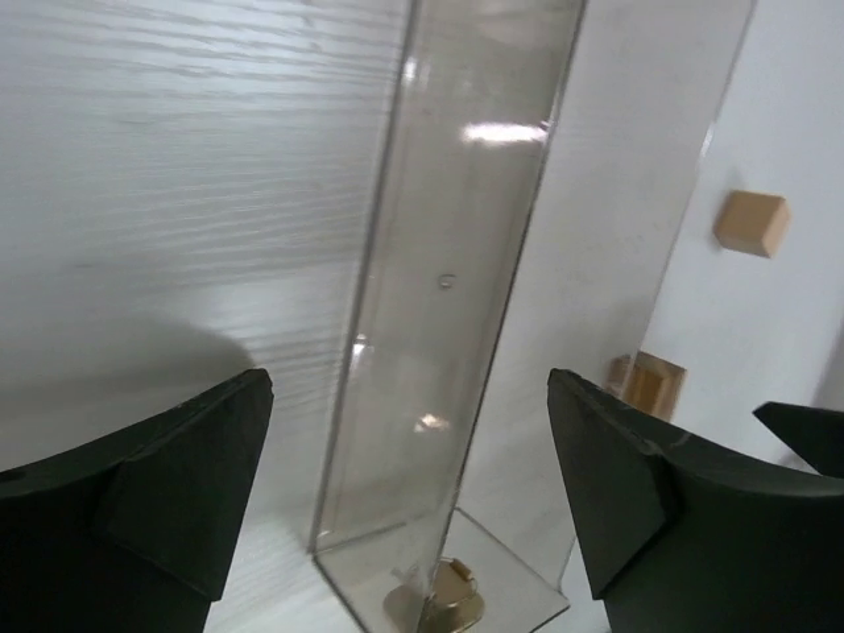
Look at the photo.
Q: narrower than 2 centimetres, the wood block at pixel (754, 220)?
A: no
